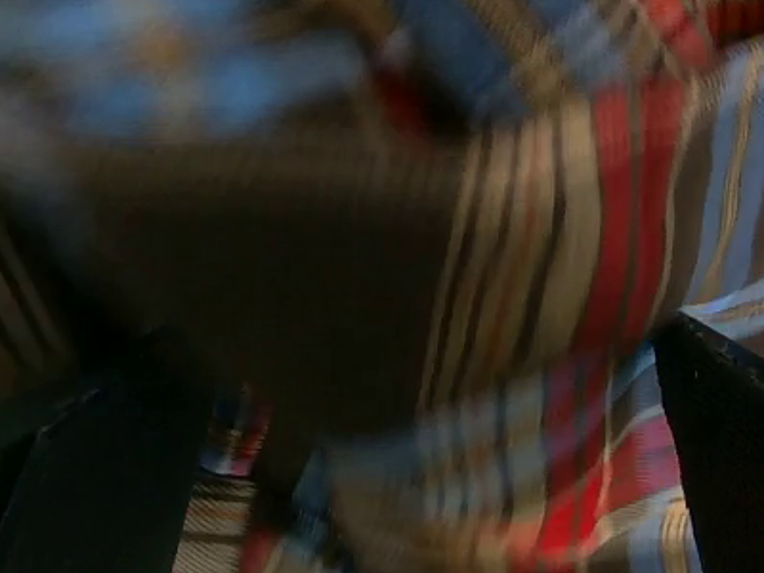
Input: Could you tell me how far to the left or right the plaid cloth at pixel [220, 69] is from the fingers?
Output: Left by 3.1cm.
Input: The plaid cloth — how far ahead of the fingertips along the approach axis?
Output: 0.7cm.
